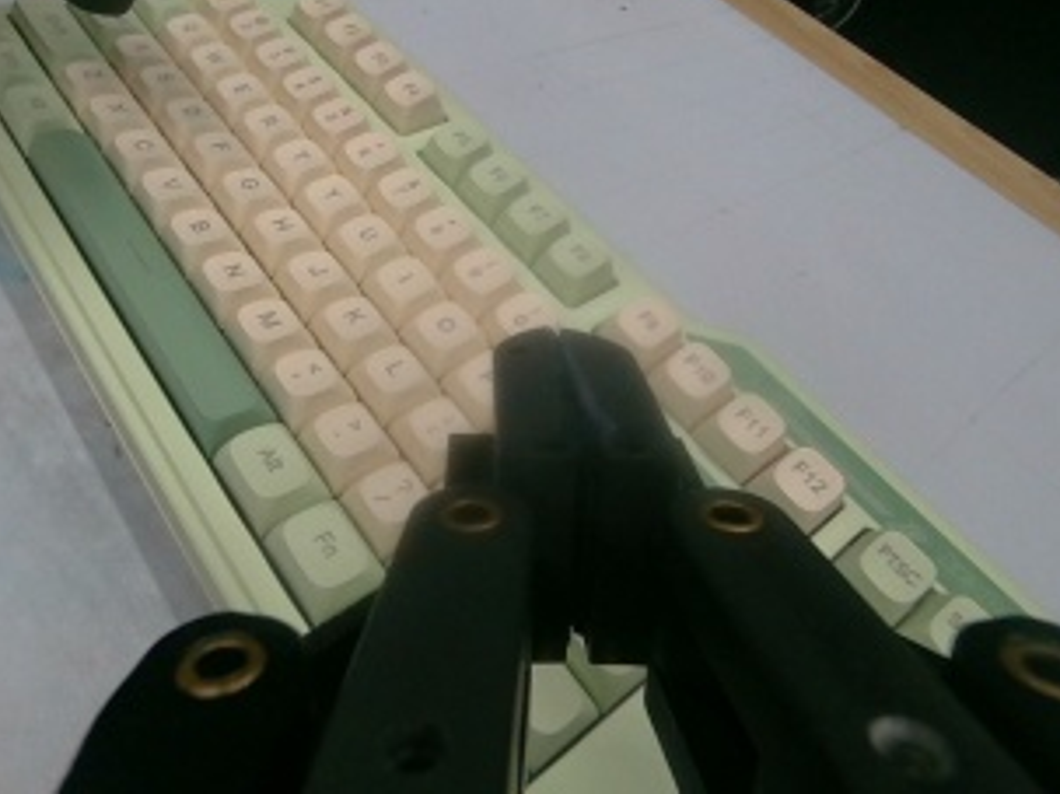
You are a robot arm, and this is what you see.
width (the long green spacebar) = 16 mm.
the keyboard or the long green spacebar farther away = The keyboard.
